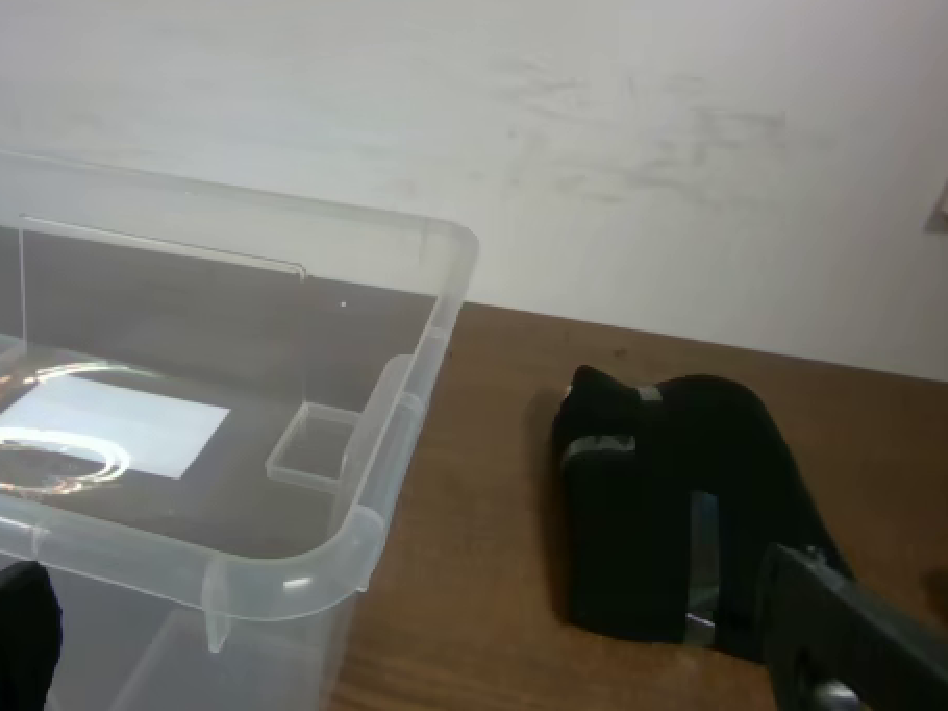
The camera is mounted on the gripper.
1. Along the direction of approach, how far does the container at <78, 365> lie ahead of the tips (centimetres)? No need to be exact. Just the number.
33
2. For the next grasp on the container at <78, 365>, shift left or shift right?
left
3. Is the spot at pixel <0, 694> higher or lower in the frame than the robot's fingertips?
lower
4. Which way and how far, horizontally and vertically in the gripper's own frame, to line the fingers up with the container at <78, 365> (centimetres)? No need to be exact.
20 to the left, 13 down
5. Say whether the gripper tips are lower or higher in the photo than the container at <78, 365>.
lower
